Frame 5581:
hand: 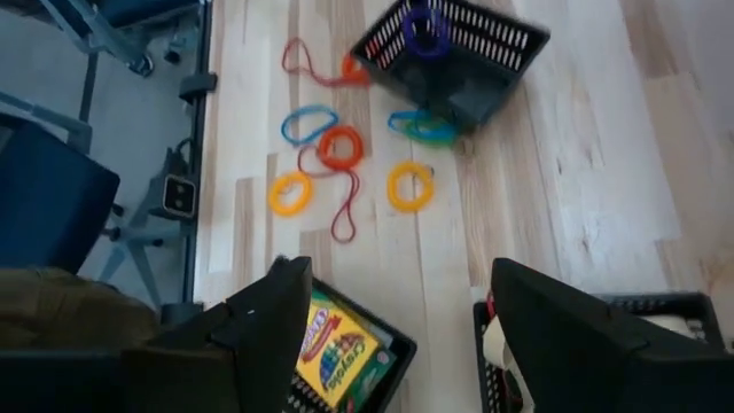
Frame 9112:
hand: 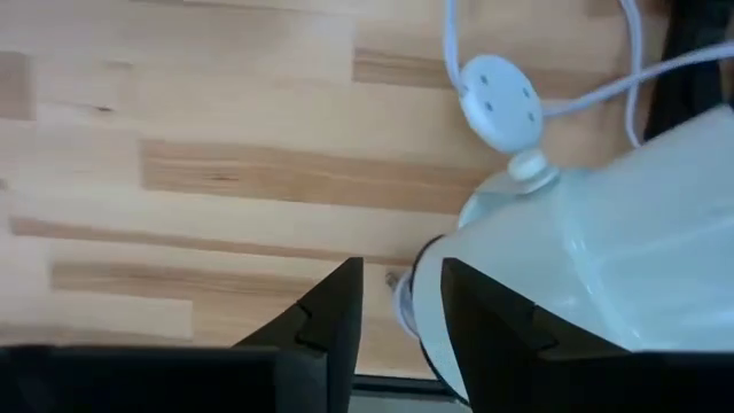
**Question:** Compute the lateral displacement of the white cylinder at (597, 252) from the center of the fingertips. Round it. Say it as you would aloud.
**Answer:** seven centimetres to the right

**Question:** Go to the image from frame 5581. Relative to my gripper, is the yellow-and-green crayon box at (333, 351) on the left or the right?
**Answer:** left

